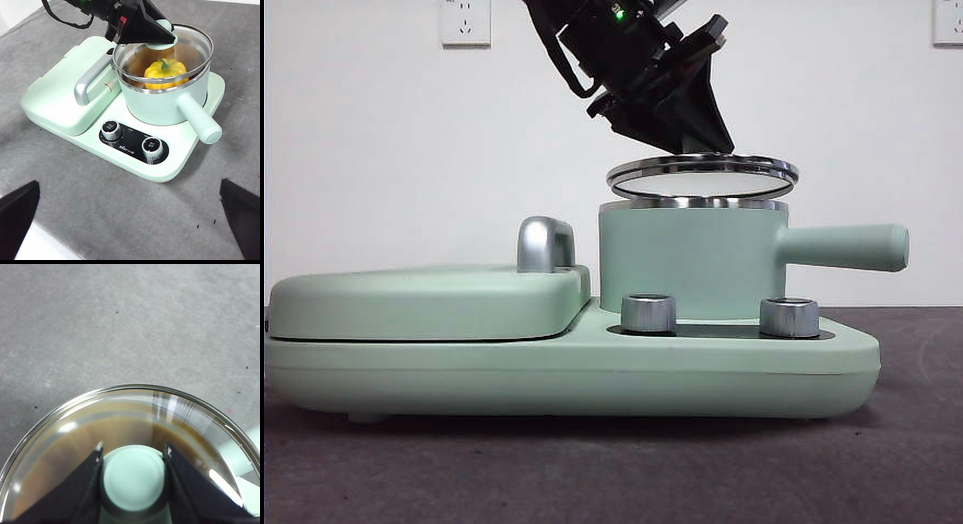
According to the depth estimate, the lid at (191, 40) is 416 millimeters from the camera.
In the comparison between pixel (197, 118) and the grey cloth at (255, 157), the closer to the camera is pixel (197, 118).
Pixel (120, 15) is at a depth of 350 millimeters.
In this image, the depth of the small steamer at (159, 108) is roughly 392 millimeters.
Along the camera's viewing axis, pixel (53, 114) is 452 millimeters out.
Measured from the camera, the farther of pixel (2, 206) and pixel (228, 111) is pixel (228, 111).
